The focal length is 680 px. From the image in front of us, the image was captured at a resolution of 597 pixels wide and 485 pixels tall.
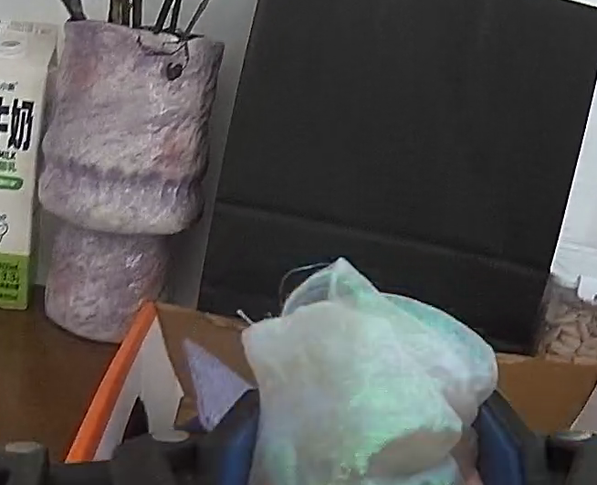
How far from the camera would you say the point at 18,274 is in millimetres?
531

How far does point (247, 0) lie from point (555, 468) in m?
0.513

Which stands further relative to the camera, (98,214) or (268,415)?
(98,214)

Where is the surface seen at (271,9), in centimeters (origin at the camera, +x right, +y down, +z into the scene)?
(-2.1, -16.2, 45.9)

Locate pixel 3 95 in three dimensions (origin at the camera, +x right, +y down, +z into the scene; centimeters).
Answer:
(-23.2, -11.2, 48.8)

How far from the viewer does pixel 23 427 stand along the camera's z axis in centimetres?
39.0

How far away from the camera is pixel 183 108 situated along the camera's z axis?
0.479 meters

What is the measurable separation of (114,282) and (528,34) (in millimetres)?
356

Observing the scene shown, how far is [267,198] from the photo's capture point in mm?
487

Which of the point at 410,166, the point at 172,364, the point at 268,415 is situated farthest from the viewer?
the point at 410,166

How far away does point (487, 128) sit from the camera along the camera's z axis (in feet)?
1.535

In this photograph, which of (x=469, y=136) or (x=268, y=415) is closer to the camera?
(x=268, y=415)

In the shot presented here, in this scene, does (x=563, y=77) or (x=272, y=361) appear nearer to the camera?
(x=272, y=361)

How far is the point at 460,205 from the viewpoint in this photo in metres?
0.482

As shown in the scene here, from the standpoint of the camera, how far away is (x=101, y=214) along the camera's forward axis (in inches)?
18.71

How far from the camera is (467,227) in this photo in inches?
19.11

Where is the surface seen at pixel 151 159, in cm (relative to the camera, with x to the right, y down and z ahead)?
(-10.4, -5.8, 47.4)

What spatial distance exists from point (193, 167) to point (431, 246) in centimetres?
18.6

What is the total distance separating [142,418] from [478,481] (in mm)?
263

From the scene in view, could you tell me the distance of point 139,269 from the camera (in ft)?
1.689

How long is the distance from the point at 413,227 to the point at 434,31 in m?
0.143

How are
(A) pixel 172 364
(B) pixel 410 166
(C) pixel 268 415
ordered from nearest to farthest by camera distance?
1. (C) pixel 268 415
2. (A) pixel 172 364
3. (B) pixel 410 166

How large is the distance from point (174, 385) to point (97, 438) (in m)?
0.162
